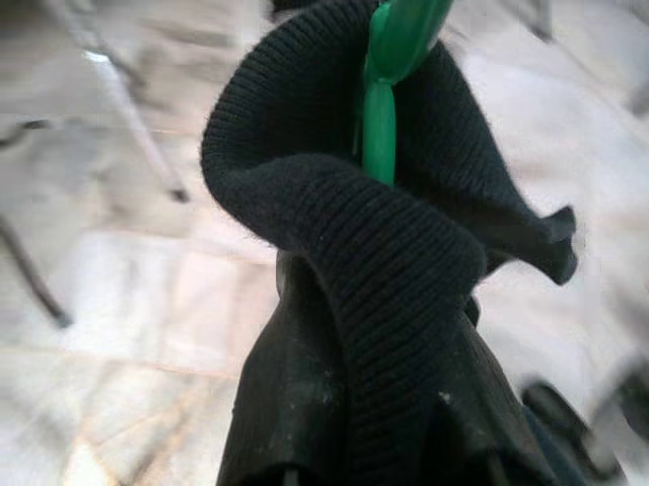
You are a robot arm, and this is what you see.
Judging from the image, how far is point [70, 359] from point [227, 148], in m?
0.905 m

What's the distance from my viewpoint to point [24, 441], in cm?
74.3 cm

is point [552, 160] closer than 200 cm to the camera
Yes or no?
yes

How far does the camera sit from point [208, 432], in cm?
72.2 cm

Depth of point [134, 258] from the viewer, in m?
0.885 m

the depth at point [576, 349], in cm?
74.9 cm

